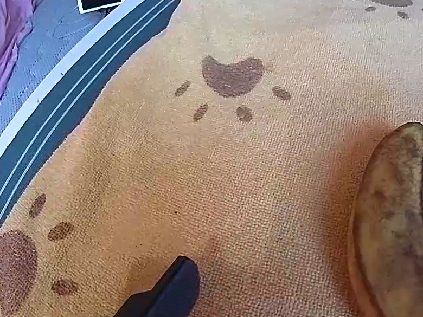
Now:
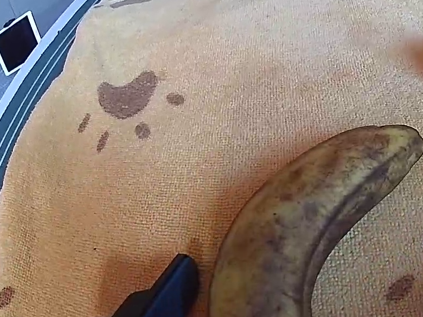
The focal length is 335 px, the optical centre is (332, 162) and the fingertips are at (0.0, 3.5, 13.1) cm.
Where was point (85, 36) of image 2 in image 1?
[193, 4]
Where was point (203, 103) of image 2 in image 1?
[309, 106]
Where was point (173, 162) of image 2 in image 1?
[273, 152]
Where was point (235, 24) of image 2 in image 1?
[347, 38]
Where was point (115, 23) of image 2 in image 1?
[225, 0]
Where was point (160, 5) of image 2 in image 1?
out of view
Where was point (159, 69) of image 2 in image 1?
[267, 60]
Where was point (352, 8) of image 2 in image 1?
out of view
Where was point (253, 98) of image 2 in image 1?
[358, 115]
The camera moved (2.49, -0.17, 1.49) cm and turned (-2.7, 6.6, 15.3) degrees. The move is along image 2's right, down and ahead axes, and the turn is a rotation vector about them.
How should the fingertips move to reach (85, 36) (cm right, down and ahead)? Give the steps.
Match in image 1: (193, 4)
Lens distortion: too large to triangulate
Estimated depth ≈ 19.6 cm
Right of the camera ≈ -19.4 cm
Down from the camera ≈ -9.9 cm
From the fingertips = (right, down, depth) - fingertips = (-19.4, -9.9, 19.6) - (0.0, 3.5, 13.1) = (-19.4, -13.4, 6.5) cm
Between the fingers? no
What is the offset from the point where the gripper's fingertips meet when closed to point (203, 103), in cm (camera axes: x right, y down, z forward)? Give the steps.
Match in image 1: (309, 106)
Lens distortion: too large to triangulate
Estimated depth ≈ 16.3 cm
Right of the camera ≈ -6.7 cm
Down from the camera ≈ -3.1 cm
From the fingertips = (right, down, depth) - fingertips = (-6.7, -3.1, 16.3) - (0.0, 3.5, 13.1) = (-6.7, -6.6, 3.2) cm
Between the fingers? no
